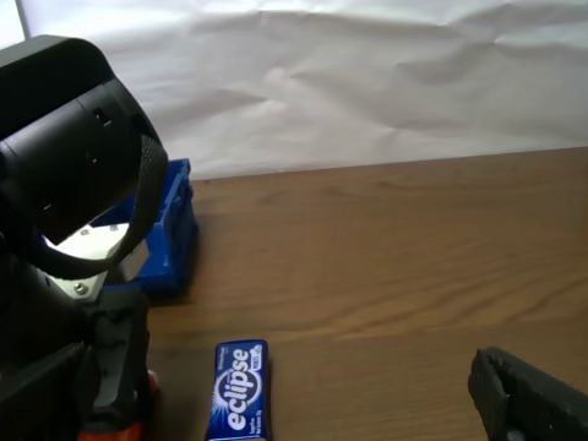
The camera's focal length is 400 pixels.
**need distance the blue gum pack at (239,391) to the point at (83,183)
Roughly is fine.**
~172 millimeters.

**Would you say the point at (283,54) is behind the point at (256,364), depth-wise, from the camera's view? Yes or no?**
Yes.

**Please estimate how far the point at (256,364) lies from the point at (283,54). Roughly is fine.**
~395 millimeters.

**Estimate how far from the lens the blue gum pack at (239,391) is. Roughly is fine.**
~257 millimeters.

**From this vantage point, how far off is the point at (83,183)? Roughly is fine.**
~144 millimeters.

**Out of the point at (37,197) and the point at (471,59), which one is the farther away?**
The point at (471,59).

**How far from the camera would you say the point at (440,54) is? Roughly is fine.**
~532 millimeters.

